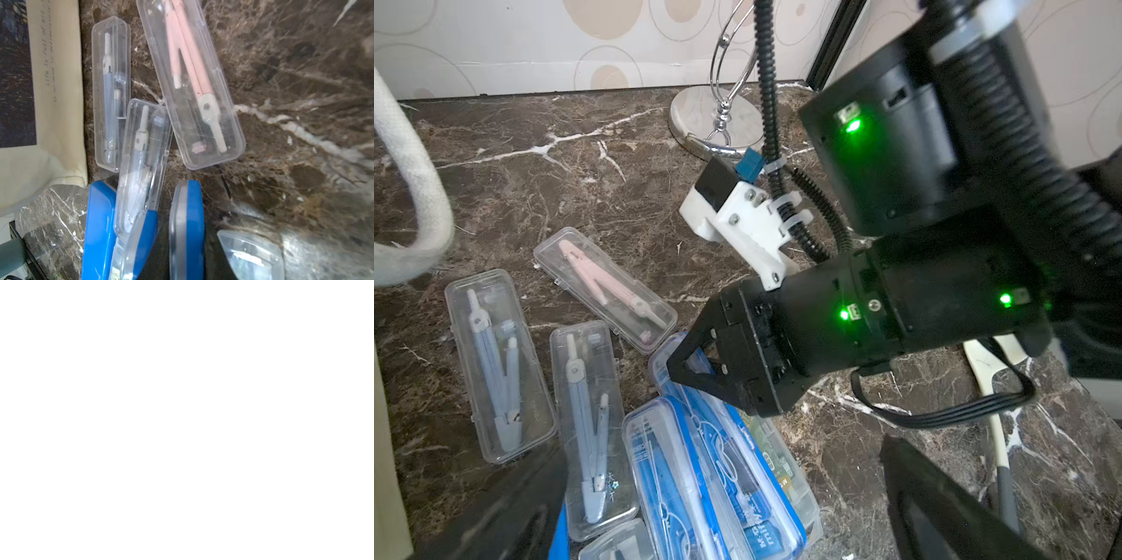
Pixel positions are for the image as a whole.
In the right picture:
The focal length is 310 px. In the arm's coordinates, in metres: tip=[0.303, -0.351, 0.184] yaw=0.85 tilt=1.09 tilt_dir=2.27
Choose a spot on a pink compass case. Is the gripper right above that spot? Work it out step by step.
Pink compass case: pixel (608, 285)
Going straight down, the gripper lands at: (665, 484)
Error right in the image ≈ -0.064 m
Error up in the image ≈ 0.146 m
Image right, in the arm's axes = (cos(yaw), sin(yaw)) = (cos(0.85), sin(0.85)) = (0.660, 0.751)
Image up, in the arm's axes = (-sin(yaw), cos(yaw)) = (-0.751, 0.660)
Move = error right * image right + error up * image up = -0.064 * (0.660, 0.751) + 0.146 * (-0.751, 0.660) = (-0.152, 0.048) m
Target = tip + move = (0.303, -0.351) + (-0.152, 0.048) = (0.151, -0.303) m
Distance to move = sqrt((-0.152)^2 + 0.048^2) = 0.159 m
Lined up (within 0.02 m)? 0.159 >= 0.02, so no
